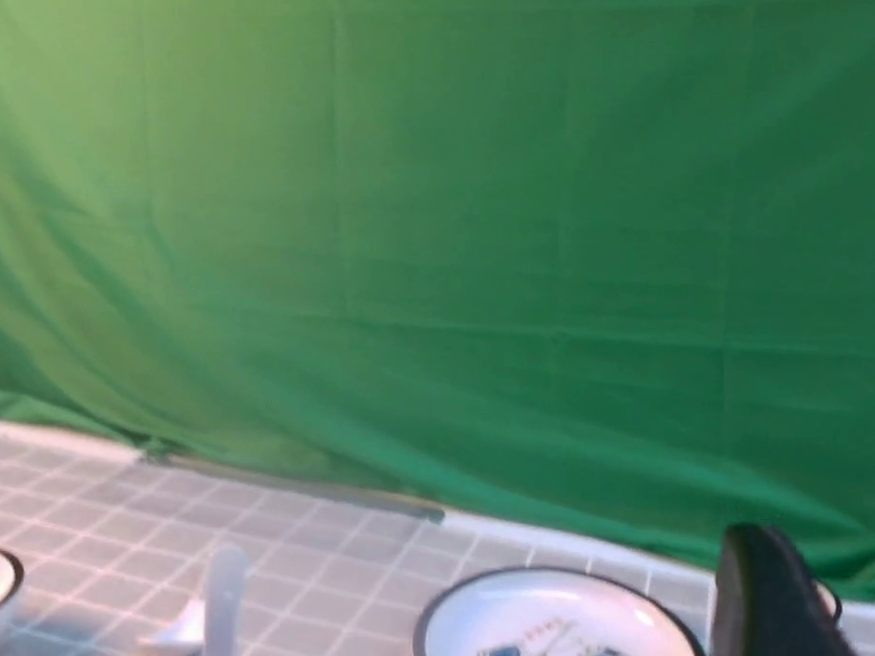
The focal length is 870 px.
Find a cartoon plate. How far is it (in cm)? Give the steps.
Pixel: (560, 631)
Edges: (416, 626), (686, 626)
Apparent size = 686 - 416 = 270 px
Physical size ≈ 17.9 cm
Distance from the camera = focal length * physical size / apparent size = 870 * 17.9 / 270 = 57.7 cm
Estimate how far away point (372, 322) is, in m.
0.743
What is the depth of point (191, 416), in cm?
81.7
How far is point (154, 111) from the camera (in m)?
0.741
